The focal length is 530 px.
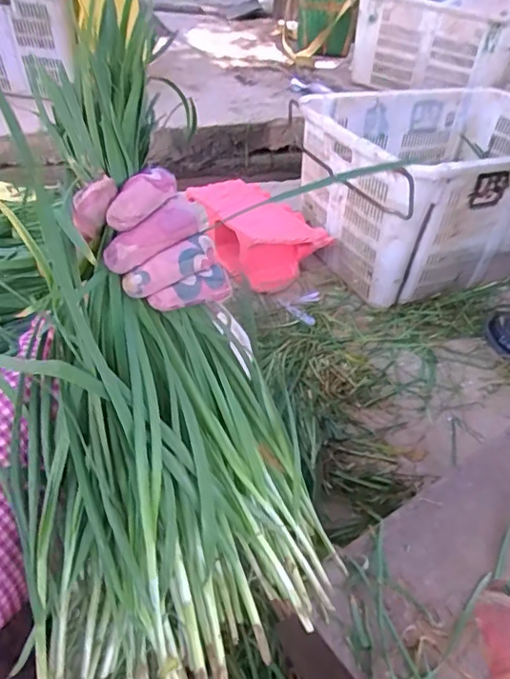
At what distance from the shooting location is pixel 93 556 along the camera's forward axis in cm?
28.2

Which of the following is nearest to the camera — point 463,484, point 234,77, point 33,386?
point 33,386

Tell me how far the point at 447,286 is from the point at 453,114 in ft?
1.87

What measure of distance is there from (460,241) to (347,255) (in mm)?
255

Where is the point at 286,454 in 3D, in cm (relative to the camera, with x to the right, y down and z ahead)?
(2.0, 7.1, 32.5)

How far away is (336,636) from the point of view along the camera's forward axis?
0.49m

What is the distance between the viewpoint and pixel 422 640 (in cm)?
49.0

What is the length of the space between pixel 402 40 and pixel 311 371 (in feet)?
5.82

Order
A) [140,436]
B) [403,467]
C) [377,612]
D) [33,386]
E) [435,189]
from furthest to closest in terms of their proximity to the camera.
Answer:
1. [435,189]
2. [403,467]
3. [377,612]
4. [33,386]
5. [140,436]

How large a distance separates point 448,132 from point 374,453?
1.07 metres

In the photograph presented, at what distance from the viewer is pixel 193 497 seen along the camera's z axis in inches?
10.65

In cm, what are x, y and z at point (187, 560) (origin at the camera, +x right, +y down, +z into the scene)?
(-3.4, 11.1, 26.5)

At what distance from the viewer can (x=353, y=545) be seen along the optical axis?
1.871ft

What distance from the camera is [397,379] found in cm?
107.6

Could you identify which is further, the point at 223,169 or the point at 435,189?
the point at 223,169

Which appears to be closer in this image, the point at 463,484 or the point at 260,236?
the point at 463,484

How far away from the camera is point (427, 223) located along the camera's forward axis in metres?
1.10

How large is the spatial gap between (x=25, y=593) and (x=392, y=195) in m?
0.98

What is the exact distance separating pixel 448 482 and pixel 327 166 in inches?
33.73

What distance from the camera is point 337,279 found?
4.322ft

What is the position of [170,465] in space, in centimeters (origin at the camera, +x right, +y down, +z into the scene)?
(-4.2, 6.3, 26.6)

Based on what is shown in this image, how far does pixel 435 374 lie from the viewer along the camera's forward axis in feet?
3.58

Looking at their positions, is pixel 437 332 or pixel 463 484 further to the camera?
pixel 437 332
